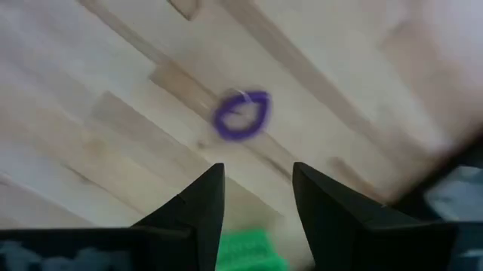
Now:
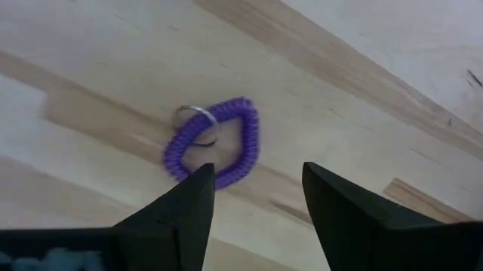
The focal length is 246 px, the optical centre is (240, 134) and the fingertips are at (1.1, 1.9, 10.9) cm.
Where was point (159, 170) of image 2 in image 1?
[207, 125]
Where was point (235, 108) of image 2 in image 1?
[260, 97]
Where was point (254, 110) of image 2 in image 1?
[271, 100]
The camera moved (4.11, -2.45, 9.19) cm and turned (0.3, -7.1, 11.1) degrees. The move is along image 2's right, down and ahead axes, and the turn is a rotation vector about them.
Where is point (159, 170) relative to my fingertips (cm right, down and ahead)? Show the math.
Match in image 1: (207, 125)
Lens distortion: small
With the camera's turn undone = (207, 125) rotated by (-0.3, 7.1, -11.1) degrees = (237, 130)
Disparity in x = 237 - 159 = 78 px
Pixels from centre = 237 - 240 = -3 px
Depth = (focal length × move right - pixels from centre × move ahead) / disparity = (246 × 4.11 - (-3) × 9.19) / 78 = (1011.06 - (-27.57)) / 78 = 1038.63 / 78 = 13.3 cm
Right of the camera = (x - centre x) × depth / focal length = (159 - 240) × 13.3 / 246 = -4.4 cm
Down from the camera = (y - centre y) × depth / focal length = (170 - 134) × 13.3 / 246 = 1.9 cm
Offset = (right, down, depth) - fingertips = (-4.4, 1.9, 13.3) - (1.1, 1.9, 10.9) = (-5.5, 0.0, 2.4) cm
If I closed now, would that point be between the fingertips? no
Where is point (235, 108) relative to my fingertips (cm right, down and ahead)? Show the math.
Match in image 1: (260, 97)
Lens distortion: small
With the camera's turn undone = (260, 97) rotated by (-0.3, 7.1, -11.1) degrees = (283, 92)
Disparity in x = 283 - 235 = 48 px
Pixels from centre = 283 - 240 = 43 px
Depth = (focal length × move right - pixels from centre × move ahead) / disparity = (246 × 4.11 - 43 × 9.19) / 48 = (1011.06 - 395.17) / 48 = 615.89 / 48 = 12.8 cm
Right of the camera = (x - centre x) × depth / focal length = (235 - 240) × 12.8 / 246 = -0.3 cm
Down from the camera = (y - centre y) × depth / focal length = (108 - 134) × 12.8 / 246 = -1.4 cm
Offset = (right, down, depth) - fingertips = (-0.3, -1.4, 12.8) - (1.1, 1.9, 10.9) = (-1.4, -3.3, 1.9) cm
If I closed now, would that point be between the fingertips? no
